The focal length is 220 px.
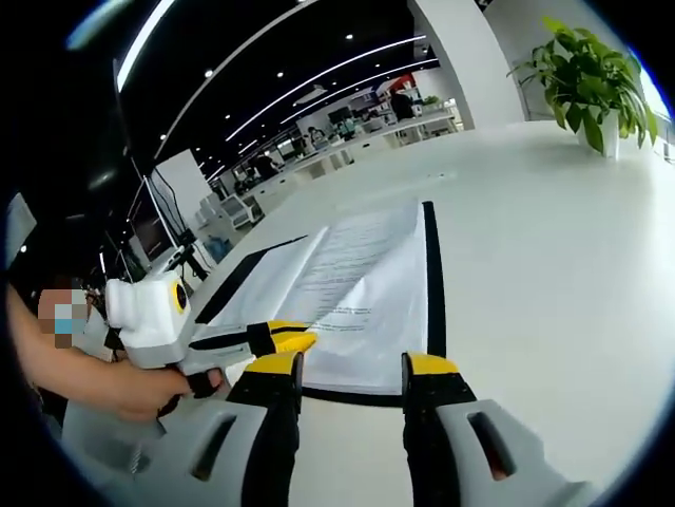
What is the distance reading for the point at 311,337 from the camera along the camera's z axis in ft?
0.657

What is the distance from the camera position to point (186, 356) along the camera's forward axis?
0.445 ft

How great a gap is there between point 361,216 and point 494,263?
25.7 cm

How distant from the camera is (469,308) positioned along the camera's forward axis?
168mm

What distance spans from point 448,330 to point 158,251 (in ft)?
2.691

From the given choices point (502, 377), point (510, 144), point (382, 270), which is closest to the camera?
point (502, 377)

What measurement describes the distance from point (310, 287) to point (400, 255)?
12.0 cm

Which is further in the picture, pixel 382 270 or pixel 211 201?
pixel 211 201

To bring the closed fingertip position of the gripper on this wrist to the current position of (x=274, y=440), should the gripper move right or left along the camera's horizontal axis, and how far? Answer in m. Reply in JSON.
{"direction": "left", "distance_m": 0.026}

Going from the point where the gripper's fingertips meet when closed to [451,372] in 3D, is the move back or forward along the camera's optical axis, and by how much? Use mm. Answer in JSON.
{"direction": "back", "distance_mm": 46}

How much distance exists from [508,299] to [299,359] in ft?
0.564

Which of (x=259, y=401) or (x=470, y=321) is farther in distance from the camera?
(x=470, y=321)

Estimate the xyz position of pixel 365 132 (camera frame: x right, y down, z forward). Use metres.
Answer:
(0.278, -1.866, 2.928)

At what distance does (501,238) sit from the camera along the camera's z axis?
211 mm

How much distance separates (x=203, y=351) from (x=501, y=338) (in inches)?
9.76

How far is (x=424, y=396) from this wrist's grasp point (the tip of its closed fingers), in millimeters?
63

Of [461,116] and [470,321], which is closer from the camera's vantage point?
[470,321]

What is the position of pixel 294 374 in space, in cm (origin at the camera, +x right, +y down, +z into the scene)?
(-2.1, 4.8, 8.2)

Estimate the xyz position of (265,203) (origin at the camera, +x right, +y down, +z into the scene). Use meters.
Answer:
(-1.111, -0.752, 2.838)

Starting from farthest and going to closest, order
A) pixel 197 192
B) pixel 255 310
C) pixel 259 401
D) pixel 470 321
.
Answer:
1. pixel 197 192
2. pixel 255 310
3. pixel 470 321
4. pixel 259 401

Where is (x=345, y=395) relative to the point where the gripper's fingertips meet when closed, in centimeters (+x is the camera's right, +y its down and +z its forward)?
(-0.5, 4.8, 2.9)

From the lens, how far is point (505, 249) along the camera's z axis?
0.196 m

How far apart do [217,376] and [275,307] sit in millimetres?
141

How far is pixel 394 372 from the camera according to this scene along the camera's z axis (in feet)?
0.470

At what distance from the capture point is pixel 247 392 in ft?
0.215

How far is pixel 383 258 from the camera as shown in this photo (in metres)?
0.272

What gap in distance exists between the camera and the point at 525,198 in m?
0.242
